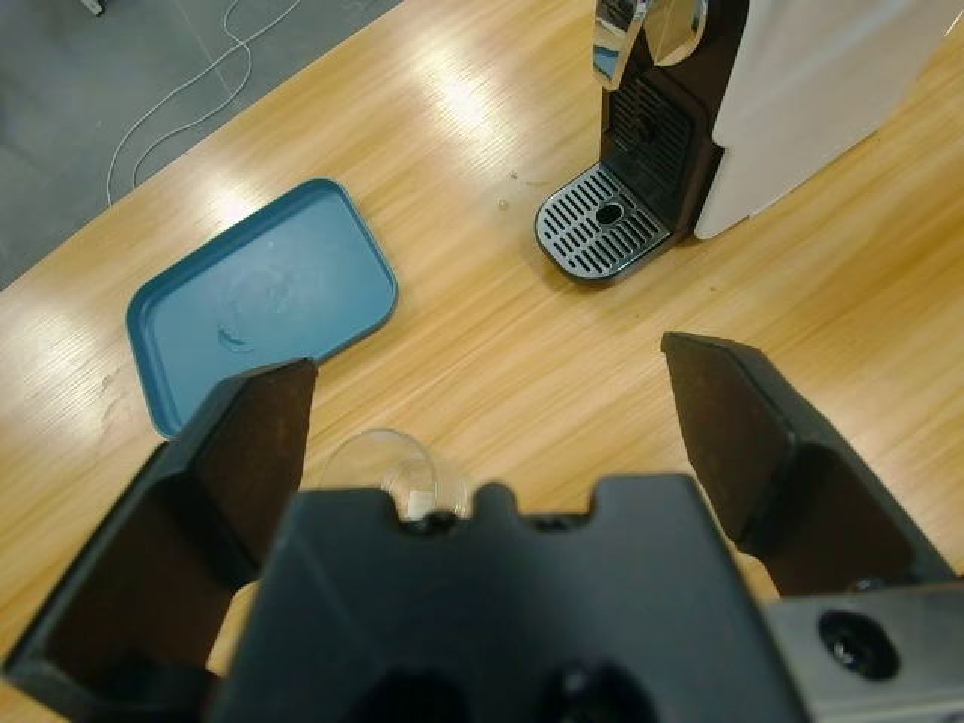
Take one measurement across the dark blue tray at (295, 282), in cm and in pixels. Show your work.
Actual span ≈ 23.9 cm
Opposite edges: (139, 370), (371, 238)
Apparent span = sqrt((371 - 139)^2 + (370 - 238)^2) = 267 px
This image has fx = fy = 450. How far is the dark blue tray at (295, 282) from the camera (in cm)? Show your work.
Depth = focal length * actual span / apparent span = 450 * 23.9 / 267 = 40.3 cm
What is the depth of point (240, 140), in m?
0.46
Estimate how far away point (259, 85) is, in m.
1.60
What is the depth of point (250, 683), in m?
0.04
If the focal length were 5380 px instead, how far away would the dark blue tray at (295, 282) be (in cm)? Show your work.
Depth = focal length * actual span / apparent span = 5380 * 23.9 / 267 = 481.6 cm
